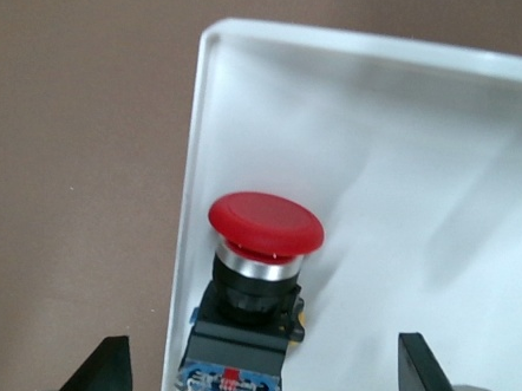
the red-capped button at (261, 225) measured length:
57 millimetres
